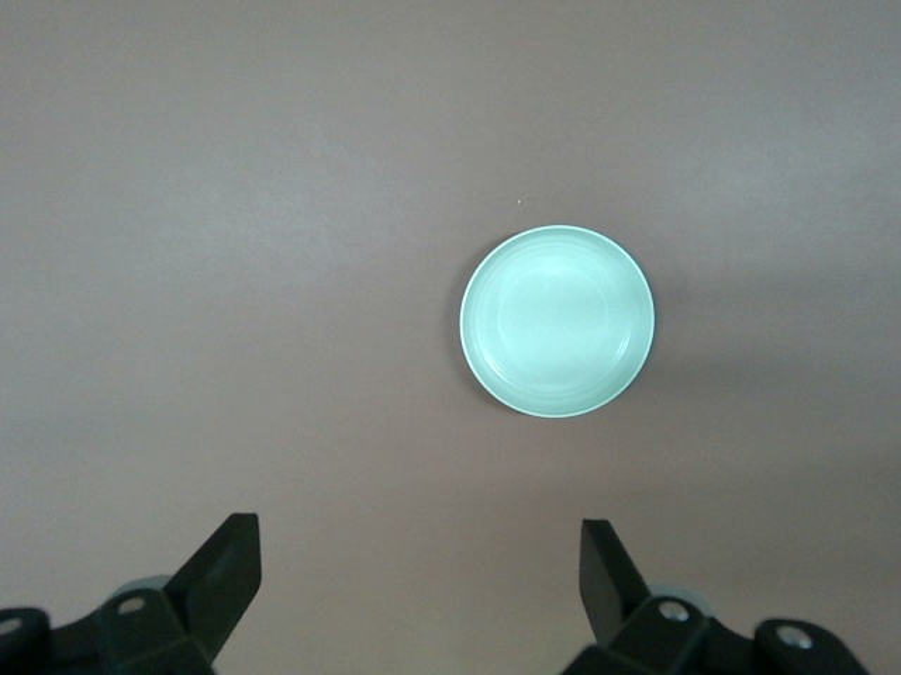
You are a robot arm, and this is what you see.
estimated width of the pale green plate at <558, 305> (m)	0.181
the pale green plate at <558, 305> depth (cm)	52.9
